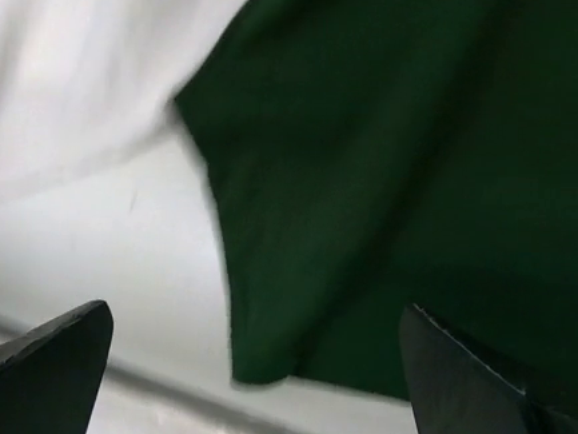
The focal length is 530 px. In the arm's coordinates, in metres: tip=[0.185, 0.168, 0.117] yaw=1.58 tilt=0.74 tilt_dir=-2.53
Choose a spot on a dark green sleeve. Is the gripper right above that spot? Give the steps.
Dark green sleeve: pixel (434, 158)
Going straight down, the gripper lands at: (361, 239)
Error right in the image ≈ 0.026 m
Error up in the image ≈ 0.036 m
Image right, in the arm's axes = (cos(yaw), sin(yaw)) = (cos(1.58), sin(1.58)) = (-0.009, 1.000)
Image up, in the arm's axes = (-sin(yaw), cos(yaw)) = (-1.000, -0.009)
Move = error right × image right + error up × image up = 0.026 × (-0.009, 1.000) + 0.036 × (-1.000, -0.009) = (-0.036, 0.026) m
New position = tip + move = (0.185, 0.168) + (-0.036, 0.026) = (0.149, 0.194) m
Distance to move = √((-0.036)² + 0.026²) = 0.044 m
Lined up (within 0.02 m)? 0.044 ≥ 0.02, so no
